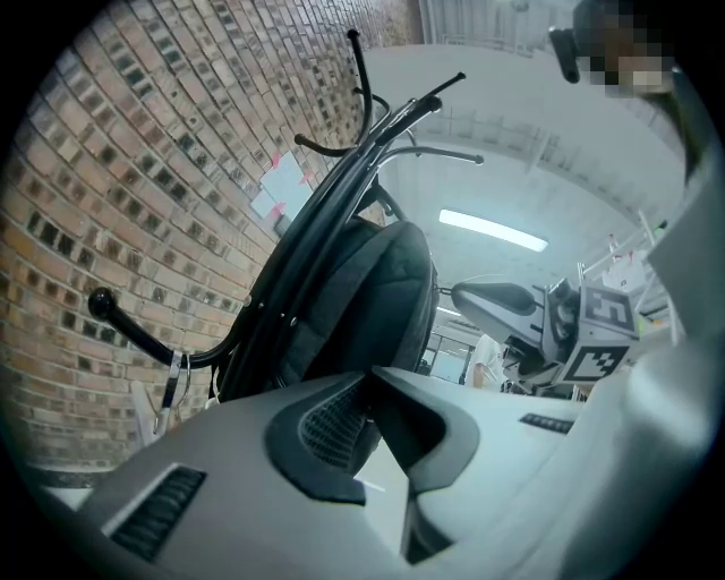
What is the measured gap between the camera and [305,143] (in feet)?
0.735

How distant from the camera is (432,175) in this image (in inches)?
61.21

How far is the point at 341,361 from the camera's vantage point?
0.162 metres

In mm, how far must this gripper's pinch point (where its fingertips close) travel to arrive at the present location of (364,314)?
67

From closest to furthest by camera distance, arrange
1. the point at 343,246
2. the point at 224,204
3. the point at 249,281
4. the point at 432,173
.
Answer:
the point at 343,246
the point at 224,204
the point at 249,281
the point at 432,173

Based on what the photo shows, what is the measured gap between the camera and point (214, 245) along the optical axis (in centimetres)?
46.8

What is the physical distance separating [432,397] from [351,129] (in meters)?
1.365

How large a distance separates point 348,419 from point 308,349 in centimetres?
8.9

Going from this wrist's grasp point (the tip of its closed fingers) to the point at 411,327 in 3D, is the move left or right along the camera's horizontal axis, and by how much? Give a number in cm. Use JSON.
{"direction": "right", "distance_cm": 4.1}

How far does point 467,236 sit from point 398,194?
1106mm

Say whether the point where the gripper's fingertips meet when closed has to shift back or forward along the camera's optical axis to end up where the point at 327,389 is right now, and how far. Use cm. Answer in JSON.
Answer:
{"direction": "back", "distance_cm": 3.2}

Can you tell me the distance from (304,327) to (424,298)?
0.129 m

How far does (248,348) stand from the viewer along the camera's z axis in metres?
0.137

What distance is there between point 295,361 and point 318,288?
81mm

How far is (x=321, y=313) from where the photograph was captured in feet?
0.559

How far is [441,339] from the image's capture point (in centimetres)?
361.9

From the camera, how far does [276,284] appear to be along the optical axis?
15.3 cm

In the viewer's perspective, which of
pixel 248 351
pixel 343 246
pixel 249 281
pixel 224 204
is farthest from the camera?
pixel 249 281

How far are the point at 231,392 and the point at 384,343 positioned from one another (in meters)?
0.160

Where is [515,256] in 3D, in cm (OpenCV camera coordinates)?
(213.2, -45.5, 191.7)

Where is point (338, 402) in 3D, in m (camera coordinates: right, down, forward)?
(-0.013, 0.056, 0.075)

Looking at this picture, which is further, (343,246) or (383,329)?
(343,246)

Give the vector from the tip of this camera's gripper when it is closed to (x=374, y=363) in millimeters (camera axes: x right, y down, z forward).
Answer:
(2, 21, 52)

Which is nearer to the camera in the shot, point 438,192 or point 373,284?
point 373,284

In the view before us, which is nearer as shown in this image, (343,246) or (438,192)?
(343,246)

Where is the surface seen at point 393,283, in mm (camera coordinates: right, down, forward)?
(31, -5, 178)

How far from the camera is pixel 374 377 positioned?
9.4 cm
